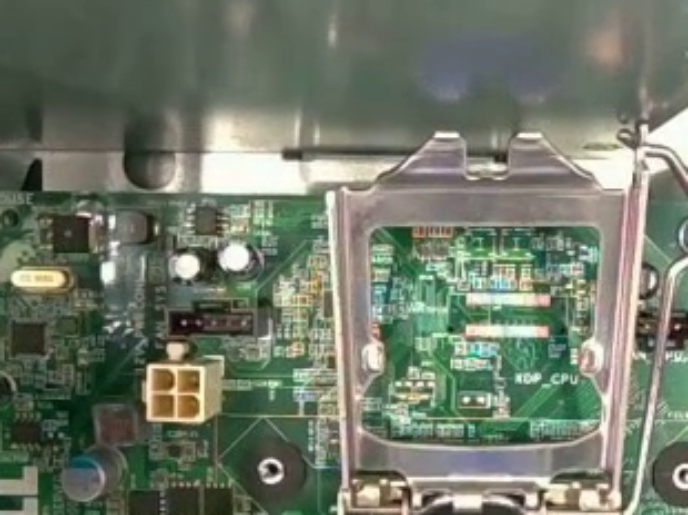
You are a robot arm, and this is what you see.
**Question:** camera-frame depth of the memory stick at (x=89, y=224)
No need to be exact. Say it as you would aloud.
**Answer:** Not visible.

